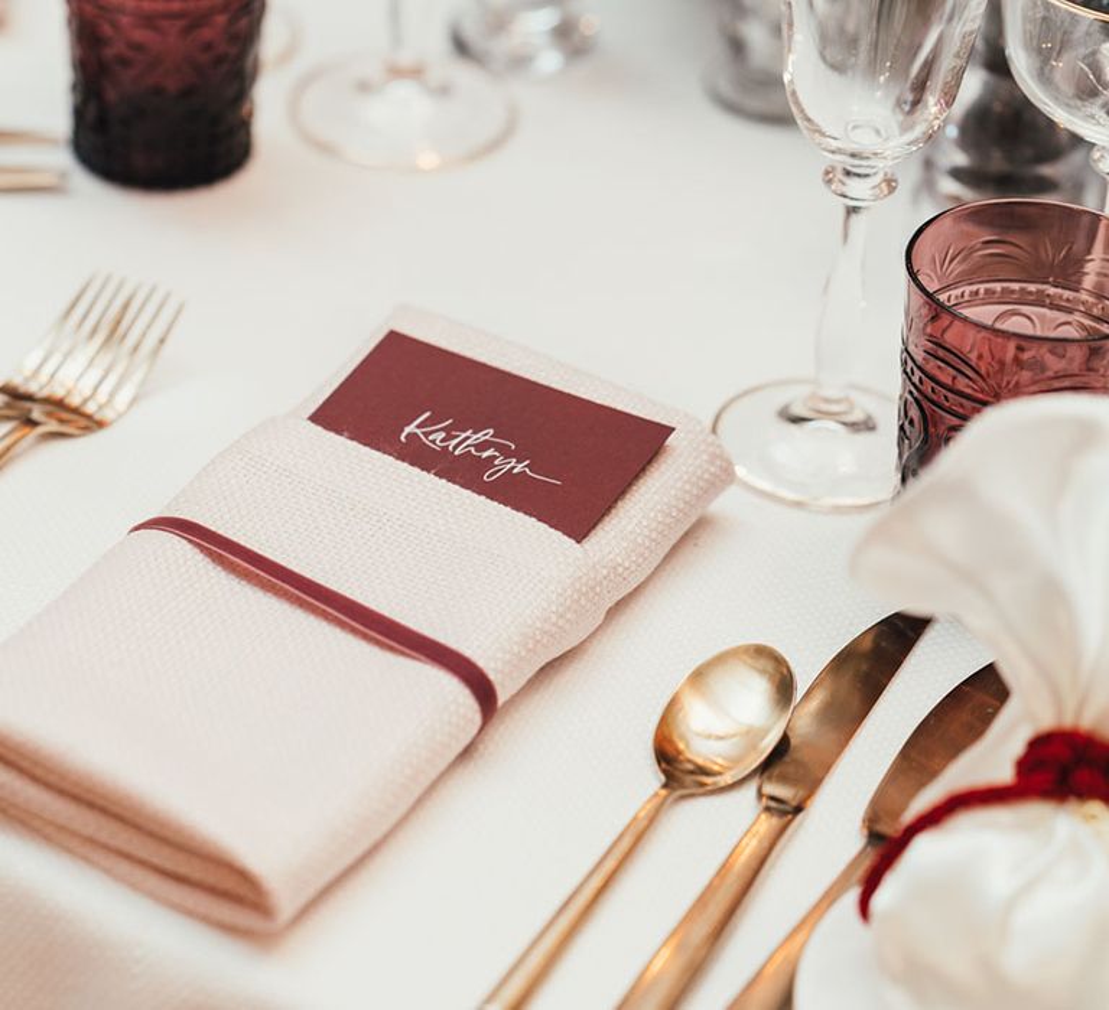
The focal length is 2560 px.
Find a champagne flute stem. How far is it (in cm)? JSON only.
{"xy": [842, 303], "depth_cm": 83.6}
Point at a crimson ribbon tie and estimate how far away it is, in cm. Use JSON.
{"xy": [340, 608], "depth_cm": 72.9}
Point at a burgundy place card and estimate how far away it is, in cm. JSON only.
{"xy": [493, 432], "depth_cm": 79.9}
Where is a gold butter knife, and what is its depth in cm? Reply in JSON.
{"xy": [781, 798], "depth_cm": 71.3}
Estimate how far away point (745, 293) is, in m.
0.961
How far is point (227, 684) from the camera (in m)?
0.705
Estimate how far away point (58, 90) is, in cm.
107.8
